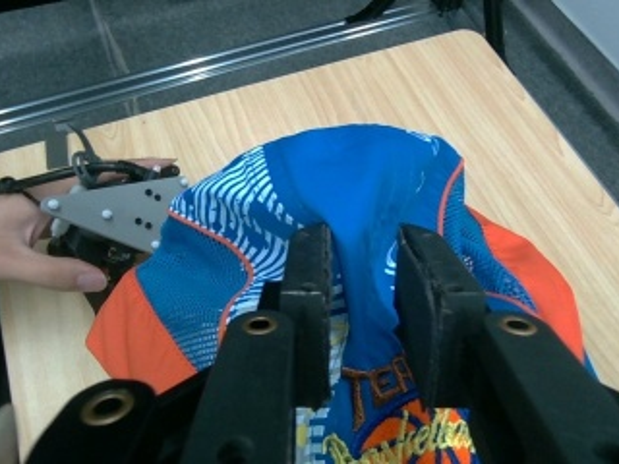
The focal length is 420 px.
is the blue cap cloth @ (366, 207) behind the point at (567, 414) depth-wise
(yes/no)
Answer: yes
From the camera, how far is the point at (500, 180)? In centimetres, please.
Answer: 44.8 centimetres
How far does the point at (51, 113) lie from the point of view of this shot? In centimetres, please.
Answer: 120.6 centimetres
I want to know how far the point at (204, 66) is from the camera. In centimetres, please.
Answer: 129.1 centimetres
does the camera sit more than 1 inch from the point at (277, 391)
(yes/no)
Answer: yes
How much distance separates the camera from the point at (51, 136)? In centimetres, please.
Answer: 44.3 centimetres
